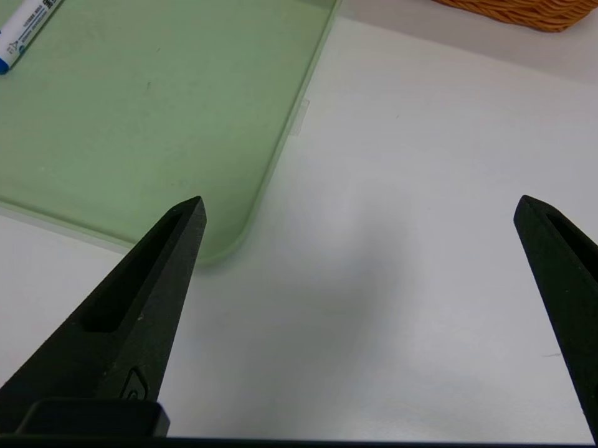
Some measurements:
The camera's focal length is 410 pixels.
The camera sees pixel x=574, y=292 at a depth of 3 inches.
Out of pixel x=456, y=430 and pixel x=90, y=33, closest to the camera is pixel x=456, y=430.
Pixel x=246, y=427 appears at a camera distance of 8 inches.
